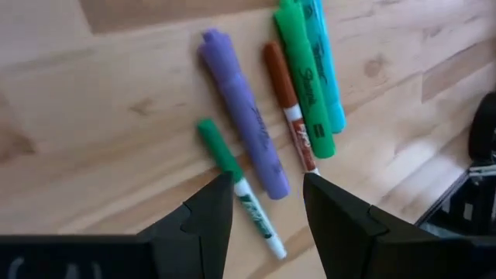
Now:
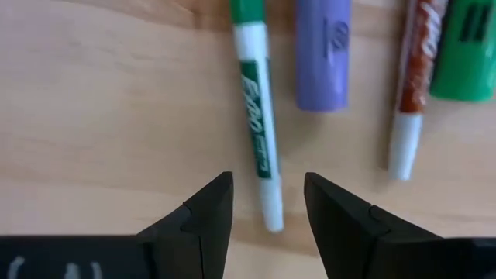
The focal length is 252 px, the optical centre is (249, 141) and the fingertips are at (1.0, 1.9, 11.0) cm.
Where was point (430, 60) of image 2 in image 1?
[310, 148]
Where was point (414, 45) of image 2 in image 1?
[301, 146]
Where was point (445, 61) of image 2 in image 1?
[315, 146]
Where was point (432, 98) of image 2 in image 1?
[317, 160]
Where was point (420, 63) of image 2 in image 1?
[307, 151]
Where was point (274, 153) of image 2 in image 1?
[269, 224]
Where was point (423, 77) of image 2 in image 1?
[310, 155]
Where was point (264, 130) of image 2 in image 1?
[261, 218]
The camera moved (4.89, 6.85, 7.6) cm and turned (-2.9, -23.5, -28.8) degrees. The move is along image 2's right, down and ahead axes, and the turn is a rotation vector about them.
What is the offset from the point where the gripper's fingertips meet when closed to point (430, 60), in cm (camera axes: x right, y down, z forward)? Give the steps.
In image 1: (310, 148)
Lens distortion: small
Corrected for the turn = (310, 148) rotated by (2.9, 23.5, 28.8) degrees = (423, 199)
Disparity in y = 199 - 60 = 139 px
Pixels from centre = 199 - 141 = 58 px
Depth = (focal length * move down - pixels from centre * move ahead) / disparity = (252 * 6.85 - 58 * 7.6) / 139 = (1726.2 - 440.8) / 139 = 1285.4 / 139 = 9.2 cm
Right of the camera: about 6.7 cm
Down from the camera: about -3.1 cm
Offset = (right, down, depth) - fingertips = (6.7, -3.1, 9.2) - (1.0, 1.9, 11.0) = (5.7, -5.0, -1.8) cm
Between the fingers? no
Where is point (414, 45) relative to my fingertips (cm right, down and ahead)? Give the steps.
In image 1: (301, 146)
Lens distortion: small
Corrected for the turn = (301, 146) rotated by (2.9, 23.5, 28.8) degrees = (413, 191)
Disparity in y = 191 - 45 = 146 px
Pixels from centre = 191 - 141 = 50 px
Depth = (focal length * move down - pixels from centre * move ahead) / disparity = (252 * 6.85 - 50 * 7.6) / 146 = (1726.2 - 380) / 146 = 1346.2 / 146 = 9.2 cm
Right of the camera = (x - centre x) * depth / focal length = (414 - 249) * 9.2 / 252 = 6.0 cm
Down from the camera = (y - centre y) * depth / focal length = (45 - 141) * 9.2 / 252 = -3.5 cm
Offset = (right, down, depth) - fingertips = (6.0, -3.5, 9.2) - (1.0, 1.9, 11.0) = (5.0, -5.4, -1.8) cm
Between the fingers? no
